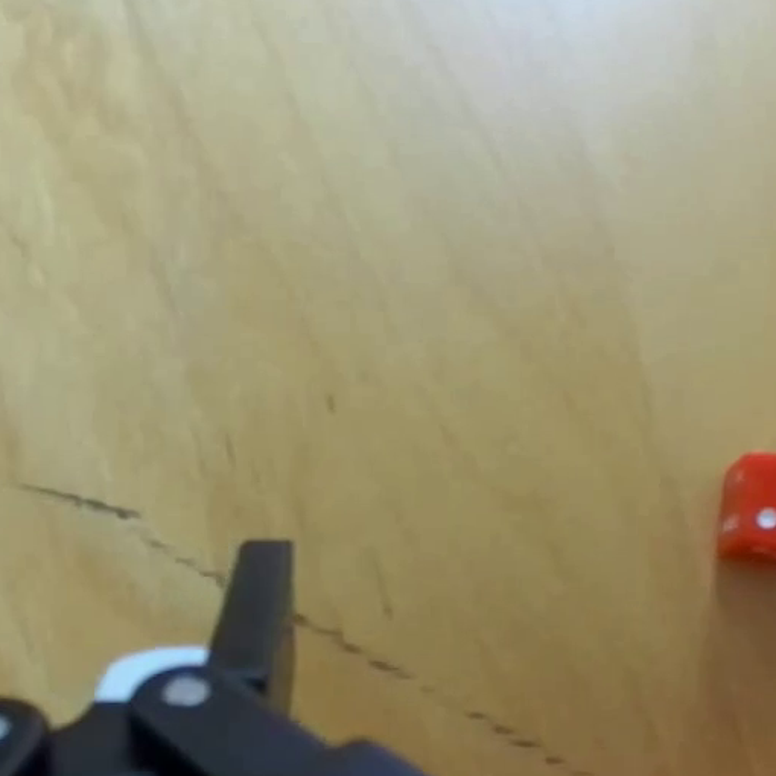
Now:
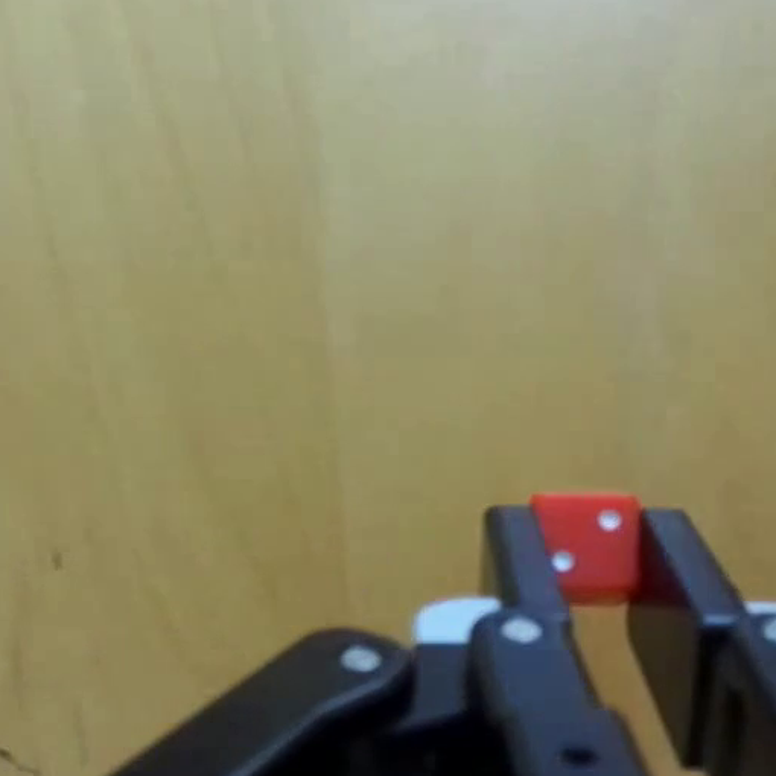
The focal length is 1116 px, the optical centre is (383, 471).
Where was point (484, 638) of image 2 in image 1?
on the gripper
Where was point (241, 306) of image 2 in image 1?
[492, 135]
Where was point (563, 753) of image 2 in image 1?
on the gripper
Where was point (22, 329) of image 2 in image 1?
[267, 182]
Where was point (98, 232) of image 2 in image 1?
[335, 83]
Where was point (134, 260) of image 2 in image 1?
[376, 105]
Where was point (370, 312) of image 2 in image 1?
[625, 126]
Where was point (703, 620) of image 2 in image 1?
on the gripper
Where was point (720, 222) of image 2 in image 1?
out of view
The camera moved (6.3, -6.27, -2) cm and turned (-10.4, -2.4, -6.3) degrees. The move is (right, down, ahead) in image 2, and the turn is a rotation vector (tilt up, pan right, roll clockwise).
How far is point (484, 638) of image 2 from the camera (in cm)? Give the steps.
In image 1: it moves with the camera, so can't triangulate
Depth ≈ 12.6 cm
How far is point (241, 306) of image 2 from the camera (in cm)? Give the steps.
In image 1: (492, 135)
Lens distortion: small
Corrected for the turn = (492, 135) rotated by (10.4, 2.4, 6.3) degrees = (600, -85)
Shift in y = -85 − 306 = -391 px
Pixels from centre = -85 − 471 = -556 px
Depth = (focal length × move down − pixels from centre × move ahead) ÷ shift = (1116 × (-6.27) − (-556) × (-2)) ÷ (-391) = (-6997.32 − 1112) ÷ (-391) = -8109.32 ÷ (-391) = 20.7 cm
